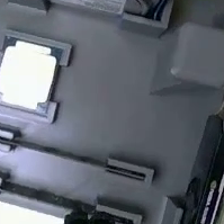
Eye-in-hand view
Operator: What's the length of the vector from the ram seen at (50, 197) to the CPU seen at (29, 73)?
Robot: 10.0 cm.
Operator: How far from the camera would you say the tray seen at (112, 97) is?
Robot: 35.8 cm.
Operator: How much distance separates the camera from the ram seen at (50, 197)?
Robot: 35.2 cm.
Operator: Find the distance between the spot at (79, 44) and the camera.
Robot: 35.8 cm.
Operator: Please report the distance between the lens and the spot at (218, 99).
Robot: 35.8 cm.
